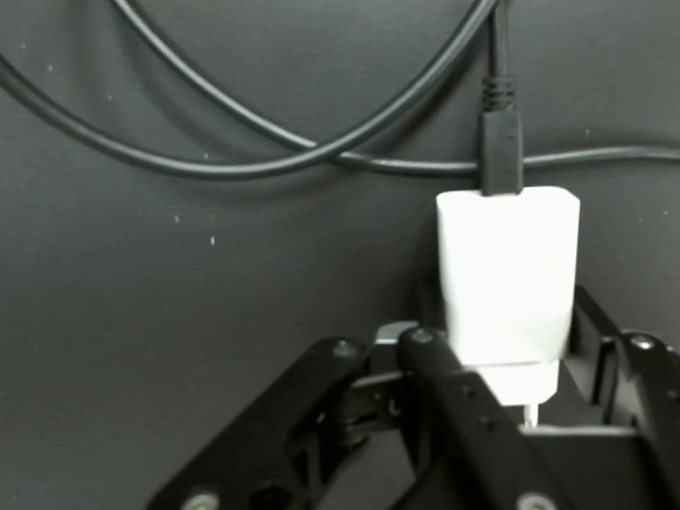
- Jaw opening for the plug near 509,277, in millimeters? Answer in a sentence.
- To fit around the plug near 509,277, the fingers should spread 37 millimeters.
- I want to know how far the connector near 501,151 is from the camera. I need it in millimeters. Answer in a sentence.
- The distance between the lens and the connector near 501,151 is 144 millimeters.
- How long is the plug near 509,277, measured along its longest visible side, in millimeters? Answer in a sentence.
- The estimated length of the plug near 509,277 is 65 millimeters.
